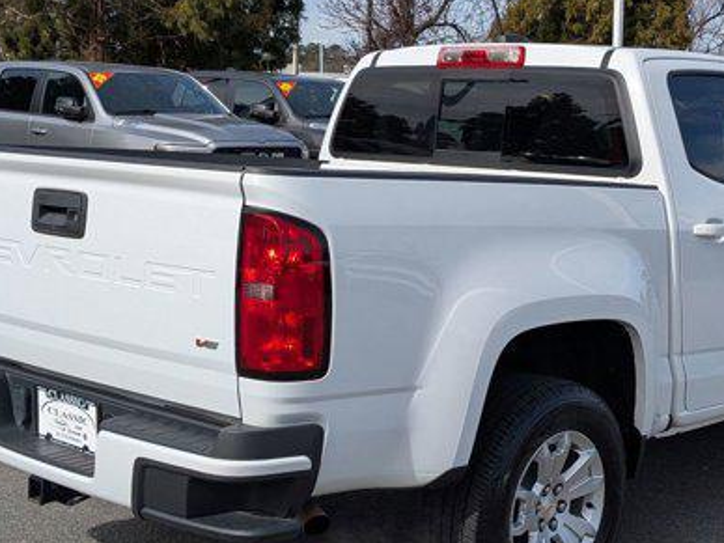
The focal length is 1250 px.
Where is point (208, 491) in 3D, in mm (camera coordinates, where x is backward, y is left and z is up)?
(-3362, 410, -588)

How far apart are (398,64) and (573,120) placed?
3.14 feet

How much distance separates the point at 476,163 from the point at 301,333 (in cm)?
196

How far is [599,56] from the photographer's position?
185 inches

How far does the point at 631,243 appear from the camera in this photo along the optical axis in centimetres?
428

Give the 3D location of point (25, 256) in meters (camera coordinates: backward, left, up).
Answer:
(-3.96, 1.05, 0.05)

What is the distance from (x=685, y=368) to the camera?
4586 mm

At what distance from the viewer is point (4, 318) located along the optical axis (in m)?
4.09

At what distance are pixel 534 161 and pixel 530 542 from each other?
1.59 metres

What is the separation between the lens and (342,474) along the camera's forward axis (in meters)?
3.52

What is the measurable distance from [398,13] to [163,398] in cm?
2133

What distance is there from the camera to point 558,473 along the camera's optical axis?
412cm

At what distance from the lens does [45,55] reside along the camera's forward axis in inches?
927

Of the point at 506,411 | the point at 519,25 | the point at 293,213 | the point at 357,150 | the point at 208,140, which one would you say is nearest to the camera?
the point at 293,213

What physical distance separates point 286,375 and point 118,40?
21512 mm

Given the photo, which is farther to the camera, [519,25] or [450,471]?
[519,25]

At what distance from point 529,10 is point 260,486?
2386 cm

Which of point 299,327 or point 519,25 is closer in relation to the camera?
point 299,327

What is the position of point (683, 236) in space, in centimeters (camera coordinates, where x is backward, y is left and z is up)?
(-450, -117, 13)

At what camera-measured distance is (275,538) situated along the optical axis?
133 inches

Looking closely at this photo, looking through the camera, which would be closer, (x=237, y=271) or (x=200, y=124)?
(x=237, y=271)

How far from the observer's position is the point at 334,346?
3.39 metres

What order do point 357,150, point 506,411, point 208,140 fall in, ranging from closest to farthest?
point 506,411 < point 357,150 < point 208,140
